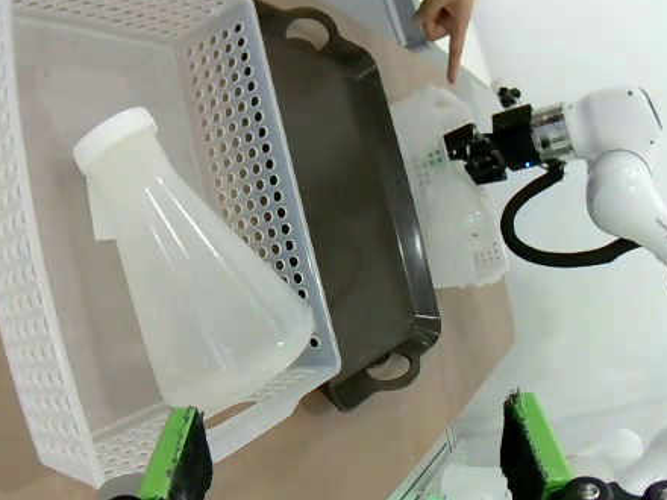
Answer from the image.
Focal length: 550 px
nearest to cam (the point at (108, 243)|the point at (637, 215)) ... The point at (108, 243).
more remote of the point at (191, 429) and the point at (522, 370) ... The point at (522, 370).
camera range to the point at (111, 126) ... 28.1 centimeters.
camera depth of the point at (593, 123) ... 66.2 centimeters.
the point at (335, 423) depth (from camera) ... 49.8 centimeters.
